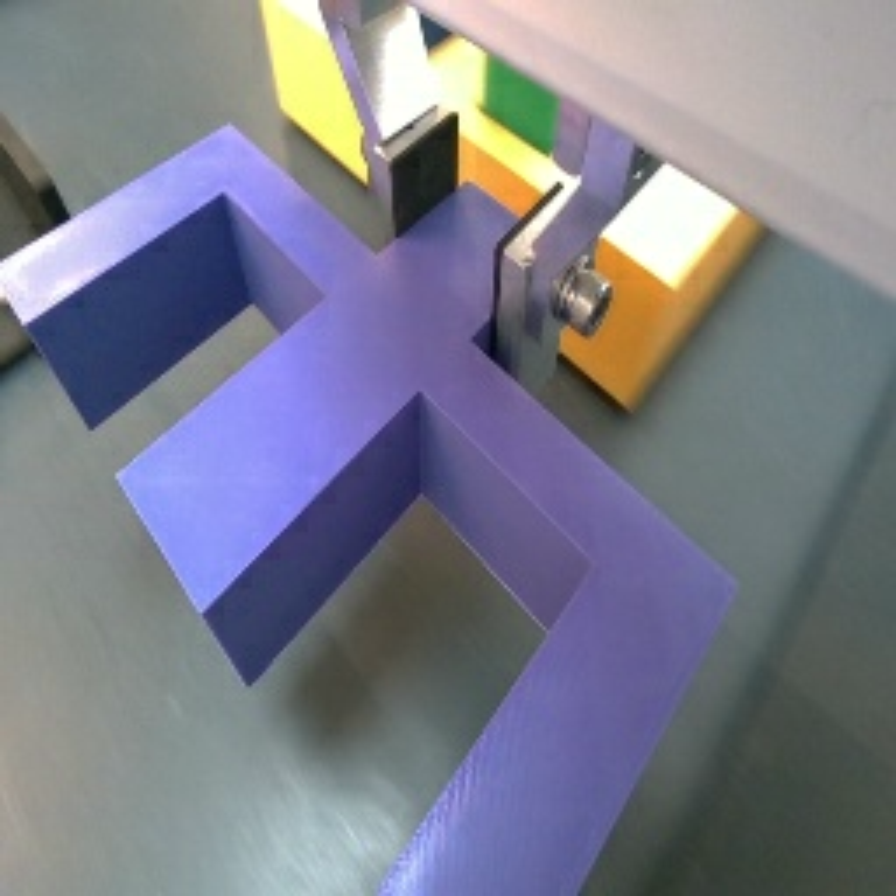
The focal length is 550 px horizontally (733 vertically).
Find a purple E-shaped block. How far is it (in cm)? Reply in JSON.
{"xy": [379, 393], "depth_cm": 12.0}
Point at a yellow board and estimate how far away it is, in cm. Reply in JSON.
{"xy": [677, 243], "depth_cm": 18.4}
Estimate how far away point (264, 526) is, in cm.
10.5
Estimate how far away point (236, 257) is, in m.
0.165
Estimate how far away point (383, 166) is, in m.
0.136
